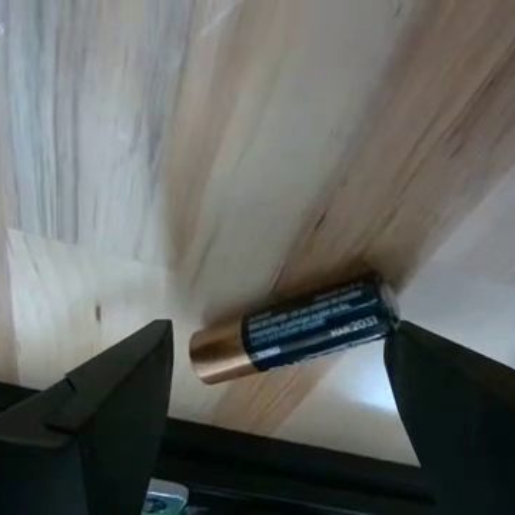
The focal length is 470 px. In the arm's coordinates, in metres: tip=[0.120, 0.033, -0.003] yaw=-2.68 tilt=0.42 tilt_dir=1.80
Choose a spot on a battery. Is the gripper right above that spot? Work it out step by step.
Battery: at (293, 329)
Going straight down, the gripper lands at: (282, 343)
Gap right in the picture ≈ 0.003 m
Gap up in the picture ≈ 0.008 m
Picture right, in the arm's axes = (cos(yaw), sin(yaw)) = (cos(-2.68), sin(-2.68)) = (-0.895, -0.445)
Picture up, in the arm's axes = (-sin(yaw), cos(yaw)) = (0.445, -0.895)
Move = gap right × picture right + gap up × picture up = 0.003 × (-0.895, -0.445) + 0.008 × (0.445, -0.895) = (0.001, -0.008) m
Goal = tip + move = (0.120, 0.033) + (0.001, -0.008) = (0.121, 0.025) m
Distance to move = √(0.001² + (-0.008)²) = 0.008 m
Lined up (within 0.02 m)? 0.008 < 0.02, so yes
